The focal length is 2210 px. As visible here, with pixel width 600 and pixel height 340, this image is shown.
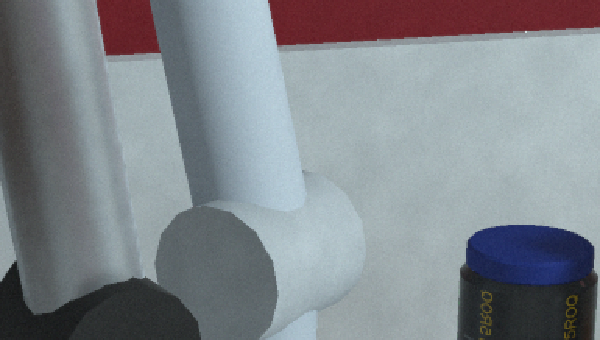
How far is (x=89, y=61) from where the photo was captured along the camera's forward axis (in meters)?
1.019

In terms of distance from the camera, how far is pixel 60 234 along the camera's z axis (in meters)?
1.037

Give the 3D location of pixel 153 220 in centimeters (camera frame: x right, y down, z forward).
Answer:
(-10.7, 3.7, 161.8)

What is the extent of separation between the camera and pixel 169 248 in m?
1.311

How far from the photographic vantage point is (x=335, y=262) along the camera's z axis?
132.2 cm

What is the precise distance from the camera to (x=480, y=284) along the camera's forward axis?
4.379 feet

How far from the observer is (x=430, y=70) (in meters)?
1.659

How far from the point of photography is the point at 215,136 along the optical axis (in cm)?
129.2

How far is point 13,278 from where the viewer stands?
3.594 ft

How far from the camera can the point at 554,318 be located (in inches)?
52.18
